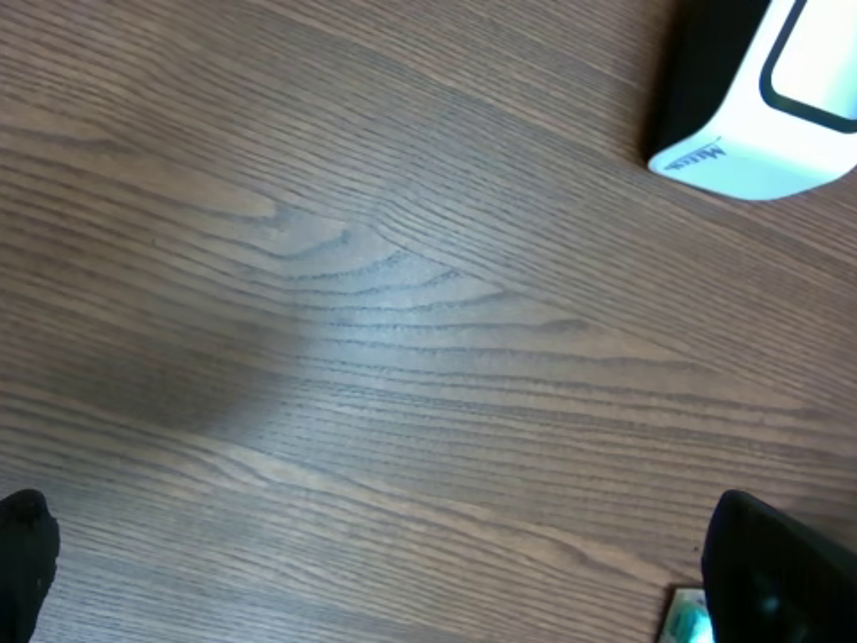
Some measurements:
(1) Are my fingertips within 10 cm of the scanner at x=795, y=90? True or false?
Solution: False.
